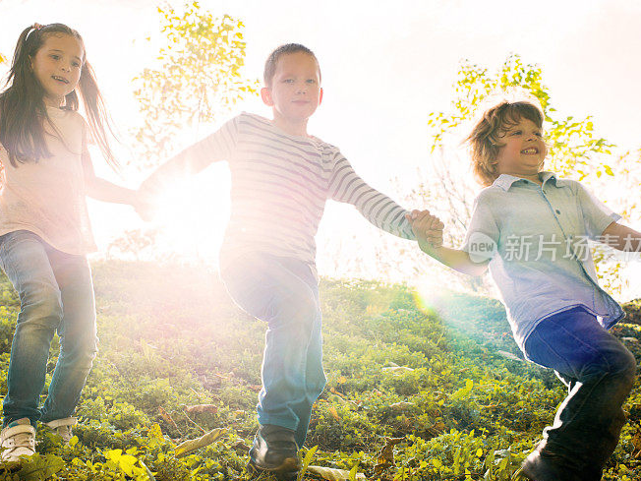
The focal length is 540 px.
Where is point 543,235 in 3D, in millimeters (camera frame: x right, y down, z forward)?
(1206, -26, 3019)

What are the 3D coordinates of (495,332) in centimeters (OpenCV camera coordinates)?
(284, 151, 903)

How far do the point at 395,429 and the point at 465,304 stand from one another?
6.08 m

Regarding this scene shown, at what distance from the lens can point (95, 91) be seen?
3.63 meters

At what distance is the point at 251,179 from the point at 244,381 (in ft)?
9.10

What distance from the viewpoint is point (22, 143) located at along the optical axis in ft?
10.1

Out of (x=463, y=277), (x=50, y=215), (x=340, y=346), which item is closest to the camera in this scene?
(x=50, y=215)

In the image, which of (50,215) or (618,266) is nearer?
(50,215)

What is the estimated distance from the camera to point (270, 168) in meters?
3.07

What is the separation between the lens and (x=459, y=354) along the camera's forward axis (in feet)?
23.0

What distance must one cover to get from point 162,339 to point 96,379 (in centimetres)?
148

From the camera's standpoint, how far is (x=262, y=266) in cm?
279

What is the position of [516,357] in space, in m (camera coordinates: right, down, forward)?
(2.67, 1.60, 7.56)

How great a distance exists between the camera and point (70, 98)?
353 cm

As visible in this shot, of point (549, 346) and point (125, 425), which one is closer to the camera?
point (549, 346)

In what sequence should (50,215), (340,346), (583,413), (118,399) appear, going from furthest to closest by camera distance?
(340,346) → (118,399) → (50,215) → (583,413)

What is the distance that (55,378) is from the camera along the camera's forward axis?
127 inches

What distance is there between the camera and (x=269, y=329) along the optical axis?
9.34ft

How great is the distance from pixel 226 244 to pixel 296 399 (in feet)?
2.98

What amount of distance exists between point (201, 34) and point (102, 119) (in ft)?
23.3

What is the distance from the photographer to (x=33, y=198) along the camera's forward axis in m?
3.06

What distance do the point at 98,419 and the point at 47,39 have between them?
2.45 metres

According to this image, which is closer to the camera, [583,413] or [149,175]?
[583,413]
